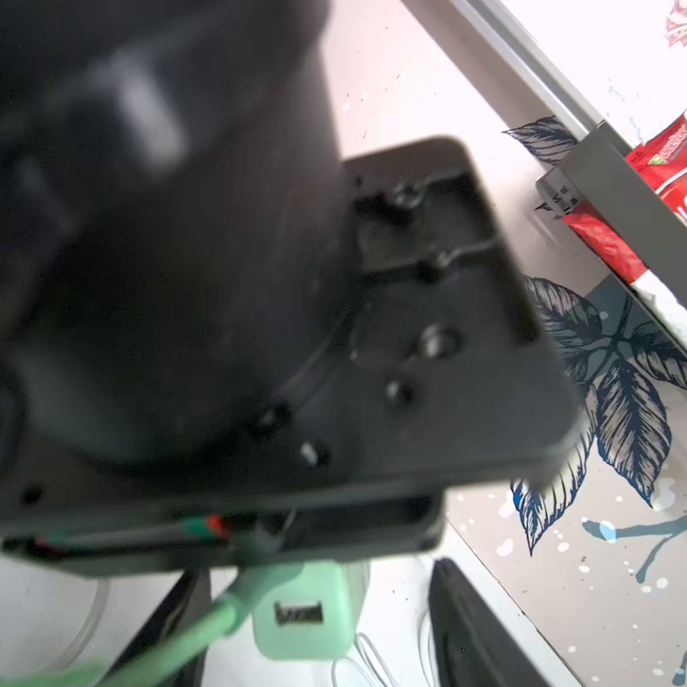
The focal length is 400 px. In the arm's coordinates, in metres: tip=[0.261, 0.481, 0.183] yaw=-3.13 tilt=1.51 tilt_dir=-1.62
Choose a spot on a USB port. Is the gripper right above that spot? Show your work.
USB port: pixel (287, 614)
Spot straight below the gripper: (308, 585)
Gap right in the image ≈ 0.001 m
Gap up in the image ≈ -0.003 m
Image right, in the arm's axes = (cos(yaw), sin(yaw)) = (cos(-3.13), sin(-3.13)) = (-1.000, -0.012)
Image up, in the arm's axes = (-sin(yaw), cos(yaw)) = (0.012, -1.000)
Move = gap right × image right + gap up × image up = 0.001 × (-1.000, -0.012) + (-0.003) × (0.012, -1.000) = (-0.001, 0.003) m
Goal = tip + move = (0.261, 0.481) + (-0.001, 0.003) = (0.260, 0.484) m
Length of the move = √((-0.001)² + 0.003²) = 0.003 m
Lined up (within 0.02 m)? 0.003 < 0.02, so yes
